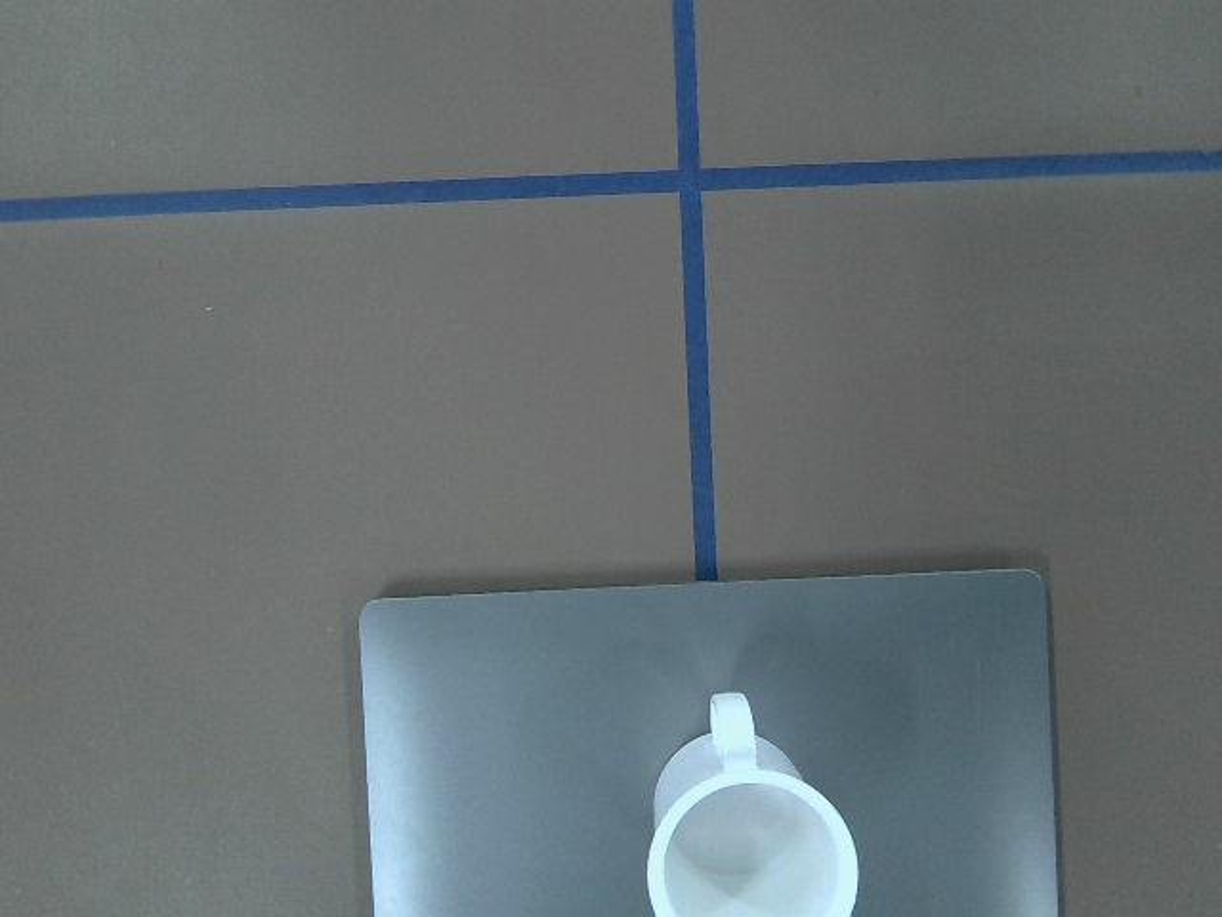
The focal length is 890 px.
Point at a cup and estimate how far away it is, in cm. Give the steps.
Pixel: (749, 841)
Edge pixels: (655, 805), (831, 805)
Size in the image = 831 - 655 = 176 px
Actual size: about 7.2 cm
Depth = focal length * actual size / size in the image = 890 * 7.2 / 176 = 36.4 cm
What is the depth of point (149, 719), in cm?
39.9
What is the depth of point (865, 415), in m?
0.396
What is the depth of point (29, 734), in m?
0.399
